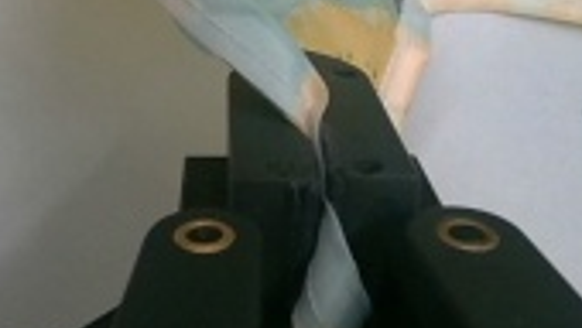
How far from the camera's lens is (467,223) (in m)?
0.075

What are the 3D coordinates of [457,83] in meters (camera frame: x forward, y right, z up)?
(0.147, 0.032, 0.016)

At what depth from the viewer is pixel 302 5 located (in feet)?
0.457

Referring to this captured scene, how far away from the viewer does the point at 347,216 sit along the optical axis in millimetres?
79

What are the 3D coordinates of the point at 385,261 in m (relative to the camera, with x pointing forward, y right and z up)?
(0.076, 0.009, -0.009)

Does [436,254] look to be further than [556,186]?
No

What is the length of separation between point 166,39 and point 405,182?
79mm

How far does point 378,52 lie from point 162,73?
4.1 centimetres

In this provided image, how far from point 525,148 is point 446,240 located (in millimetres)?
83

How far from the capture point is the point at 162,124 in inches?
5.42

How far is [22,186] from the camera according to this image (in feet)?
0.420

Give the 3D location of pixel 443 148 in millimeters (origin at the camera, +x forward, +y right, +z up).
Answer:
(143, 28, 3)

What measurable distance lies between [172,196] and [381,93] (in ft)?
0.138

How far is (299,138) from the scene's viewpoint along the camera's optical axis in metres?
0.088

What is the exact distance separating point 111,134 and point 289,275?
6.6 centimetres

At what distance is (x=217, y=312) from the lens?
62 mm

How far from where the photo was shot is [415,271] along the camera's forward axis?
0.228 feet

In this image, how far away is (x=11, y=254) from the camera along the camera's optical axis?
123 mm

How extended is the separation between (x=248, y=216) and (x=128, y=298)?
1.9cm
